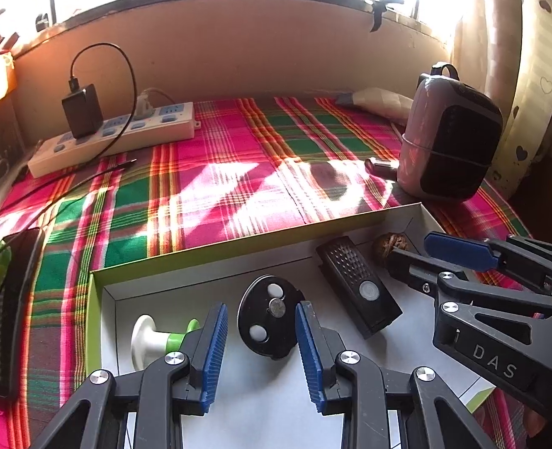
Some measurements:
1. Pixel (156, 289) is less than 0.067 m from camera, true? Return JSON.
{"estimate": false}
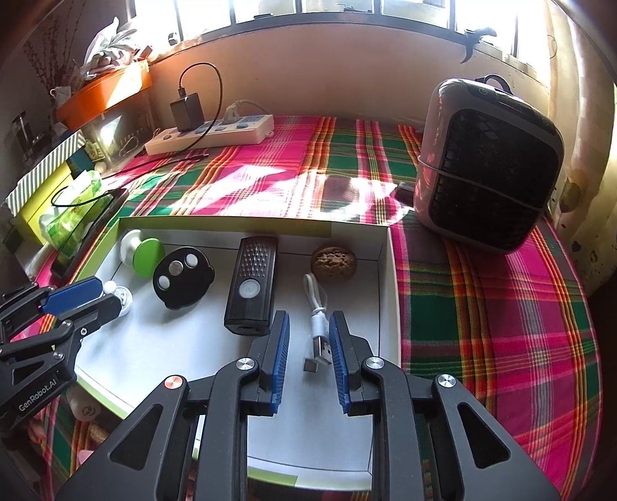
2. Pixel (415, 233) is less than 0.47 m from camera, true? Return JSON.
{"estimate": true}
